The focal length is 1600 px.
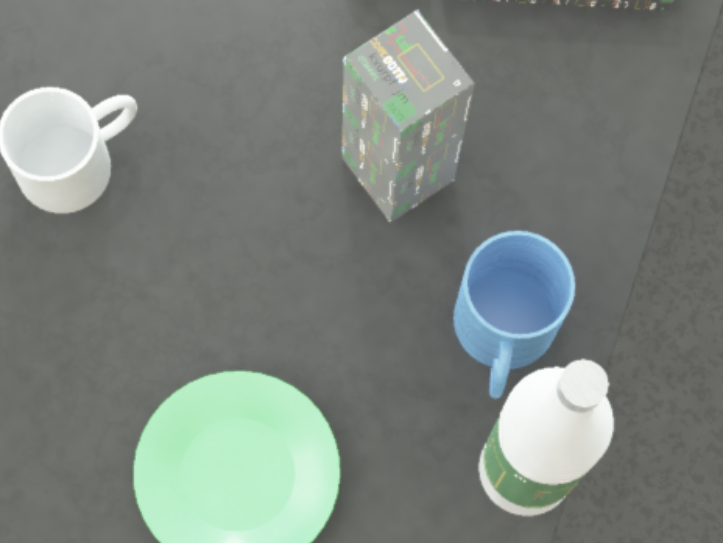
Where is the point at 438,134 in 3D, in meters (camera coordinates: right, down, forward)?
(0.058, -0.102, 1.207)

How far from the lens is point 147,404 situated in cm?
128.5

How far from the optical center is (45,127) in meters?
1.343

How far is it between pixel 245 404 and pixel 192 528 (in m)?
0.107

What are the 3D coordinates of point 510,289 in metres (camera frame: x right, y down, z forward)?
(0.122, 0.015, 1.316)

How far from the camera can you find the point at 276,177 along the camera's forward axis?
1.345 meters

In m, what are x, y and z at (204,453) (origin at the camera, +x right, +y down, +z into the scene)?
(-0.125, 0.145, 1.270)

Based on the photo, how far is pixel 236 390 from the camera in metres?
1.277

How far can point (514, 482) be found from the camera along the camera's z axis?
3.803 ft

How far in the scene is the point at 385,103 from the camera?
3.772 feet

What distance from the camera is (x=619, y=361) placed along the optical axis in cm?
226.7

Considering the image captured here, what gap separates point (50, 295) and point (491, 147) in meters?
0.388

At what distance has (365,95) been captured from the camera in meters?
1.170

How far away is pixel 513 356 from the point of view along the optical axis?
125.9 centimetres
